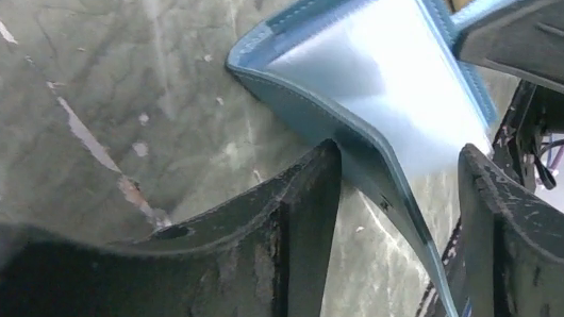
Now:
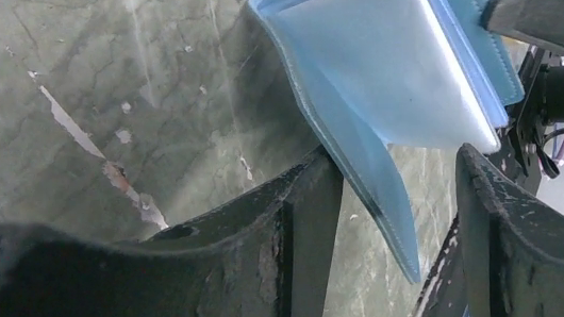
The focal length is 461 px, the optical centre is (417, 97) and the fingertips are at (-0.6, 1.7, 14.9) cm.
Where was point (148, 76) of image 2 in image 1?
[167, 86]
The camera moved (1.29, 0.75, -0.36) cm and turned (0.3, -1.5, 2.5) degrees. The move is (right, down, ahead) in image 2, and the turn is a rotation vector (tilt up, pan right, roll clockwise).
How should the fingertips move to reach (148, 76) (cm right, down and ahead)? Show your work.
Same point in image 1: (167, 86)
Lens distortion: small
With the camera's turn undone = (167, 86) rotated by (-0.3, 1.5, -2.5) degrees = (182, 99)
Disparity in x = 182 − 148 = 34 px
Pixels from centre = 182 − 417 = -235 px
Depth = (focal length × move right − pixels from centre × move ahead) / disparity = (461 × 1.29 − (-235) × (-0.36)) / 34 = (594.69 − 84.6) / 34 = 510.09 / 34 = 15.0 cm
Right of the camera = (x − centre x) × depth / focal length = (148 − 417) × 15.0 / 461 = -8.8 cm
Down from the camera = (y − centre y) × depth / focal length = (76 − 97) × 15.0 / 461 = -0.7 cm
Offset = (right, down, depth) − fingertips = (-8.8, -0.7, 15.0) − (-0.6, 1.7, 14.9) = (-8.2, -2.4, 0.1) cm
Between the fingers? no
